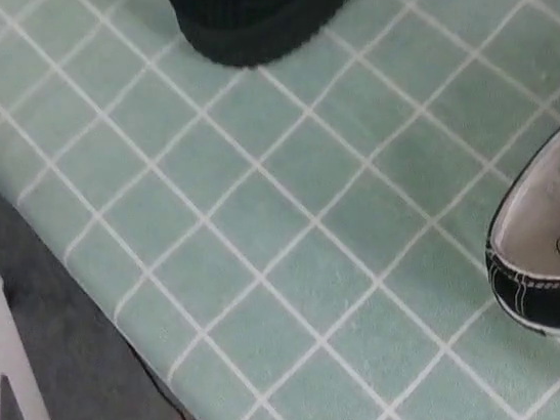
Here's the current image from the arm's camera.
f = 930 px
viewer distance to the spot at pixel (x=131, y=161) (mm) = 539
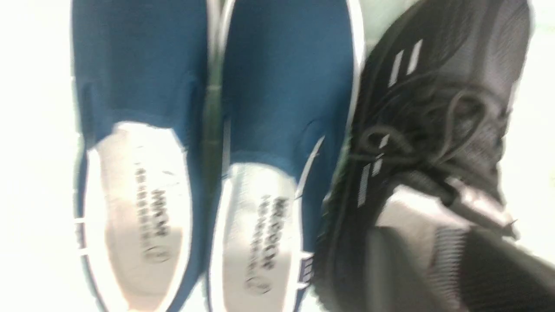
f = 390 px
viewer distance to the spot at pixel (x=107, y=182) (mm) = 244
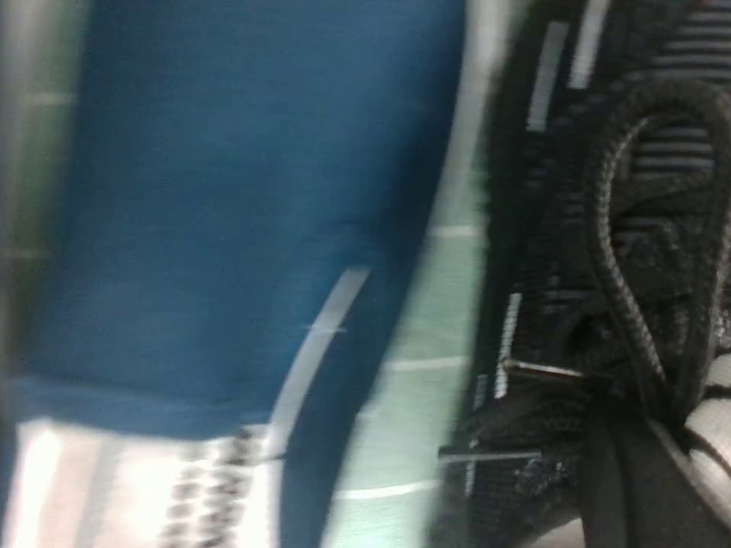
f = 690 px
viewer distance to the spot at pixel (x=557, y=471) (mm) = 146
